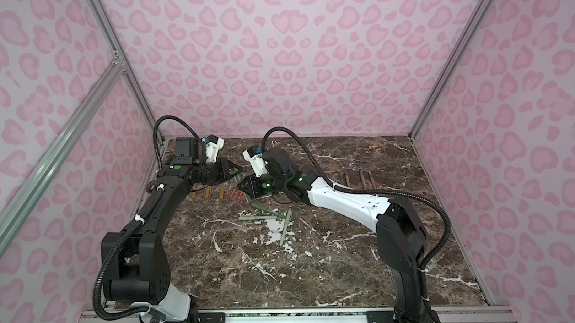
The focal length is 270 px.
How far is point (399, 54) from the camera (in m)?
0.972
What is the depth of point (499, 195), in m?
0.821
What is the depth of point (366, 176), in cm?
108.0
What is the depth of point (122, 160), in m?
0.997
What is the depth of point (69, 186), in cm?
74.4
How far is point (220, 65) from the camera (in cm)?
100.3
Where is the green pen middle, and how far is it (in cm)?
(262, 207), 99.6 cm
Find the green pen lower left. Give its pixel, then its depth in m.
(243, 217), 0.965 m
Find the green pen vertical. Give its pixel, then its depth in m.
(289, 215), 0.969 m
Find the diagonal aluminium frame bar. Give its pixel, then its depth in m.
(7, 216), 0.542 m
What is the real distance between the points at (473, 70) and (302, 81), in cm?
58.7
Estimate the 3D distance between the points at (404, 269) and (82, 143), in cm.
91.1
